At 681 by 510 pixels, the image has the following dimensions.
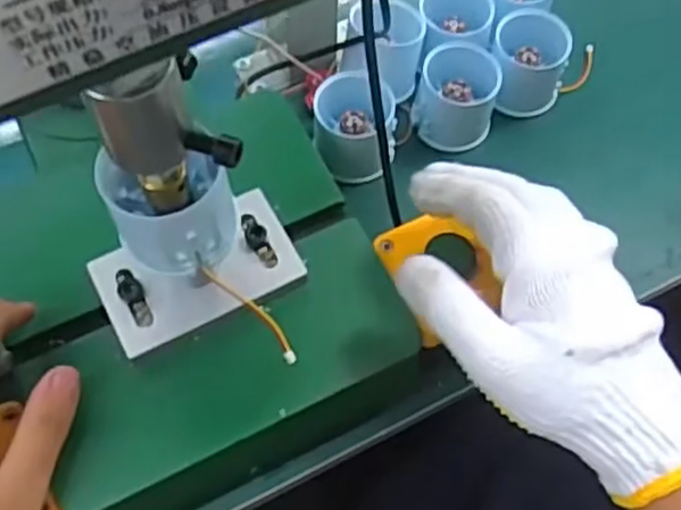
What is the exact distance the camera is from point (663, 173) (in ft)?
1.79

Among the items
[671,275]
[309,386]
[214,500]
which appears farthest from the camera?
[671,275]

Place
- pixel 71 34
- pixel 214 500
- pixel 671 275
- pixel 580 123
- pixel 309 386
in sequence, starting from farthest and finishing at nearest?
pixel 580 123 > pixel 671 275 > pixel 214 500 > pixel 309 386 > pixel 71 34

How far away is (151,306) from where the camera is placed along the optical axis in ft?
1.35

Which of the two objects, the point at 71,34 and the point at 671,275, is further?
the point at 671,275

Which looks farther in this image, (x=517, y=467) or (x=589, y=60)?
(x=589, y=60)

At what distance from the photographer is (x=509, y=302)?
0.35m

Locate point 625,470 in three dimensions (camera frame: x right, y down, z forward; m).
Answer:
(0.122, 0.093, 0.332)

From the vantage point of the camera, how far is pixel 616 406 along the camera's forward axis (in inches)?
13.00

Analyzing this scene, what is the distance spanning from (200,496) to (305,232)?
6.15 inches

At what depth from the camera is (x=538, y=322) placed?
0.34 metres

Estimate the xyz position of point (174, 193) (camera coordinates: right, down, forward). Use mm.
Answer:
(-70, -26, 340)

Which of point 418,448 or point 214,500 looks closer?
point 214,500

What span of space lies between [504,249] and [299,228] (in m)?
0.13

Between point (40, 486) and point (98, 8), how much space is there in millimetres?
260

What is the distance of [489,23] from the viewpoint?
1.768 ft

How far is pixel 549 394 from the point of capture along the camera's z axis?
1.097 ft

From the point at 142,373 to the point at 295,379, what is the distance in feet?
0.25

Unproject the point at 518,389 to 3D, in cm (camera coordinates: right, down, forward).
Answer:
(7.7, 5.8, 33.8)

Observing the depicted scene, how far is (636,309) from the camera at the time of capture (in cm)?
35.8

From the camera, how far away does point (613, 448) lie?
333mm

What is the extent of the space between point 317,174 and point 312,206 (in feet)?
0.07

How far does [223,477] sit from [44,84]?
0.31m
